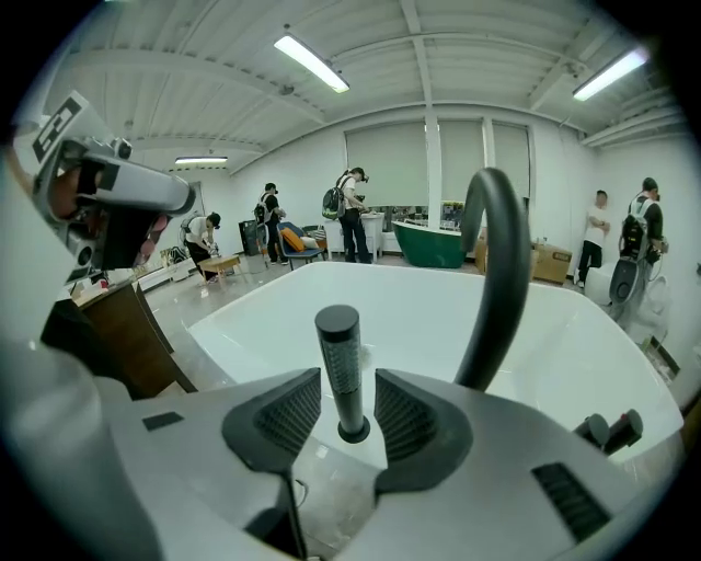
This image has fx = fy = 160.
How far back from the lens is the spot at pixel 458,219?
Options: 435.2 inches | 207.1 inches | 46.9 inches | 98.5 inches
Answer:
98.5 inches
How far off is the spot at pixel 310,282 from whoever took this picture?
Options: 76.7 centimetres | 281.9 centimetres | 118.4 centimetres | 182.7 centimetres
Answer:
76.7 centimetres
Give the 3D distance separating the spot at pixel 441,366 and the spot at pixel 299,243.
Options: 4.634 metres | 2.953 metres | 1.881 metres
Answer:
1.881 metres
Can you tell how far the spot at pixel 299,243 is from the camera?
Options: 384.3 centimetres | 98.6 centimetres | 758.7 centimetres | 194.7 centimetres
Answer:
194.7 centimetres
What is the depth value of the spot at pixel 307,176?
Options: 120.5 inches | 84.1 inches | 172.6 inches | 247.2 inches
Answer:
120.5 inches
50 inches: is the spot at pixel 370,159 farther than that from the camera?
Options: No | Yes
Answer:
Yes
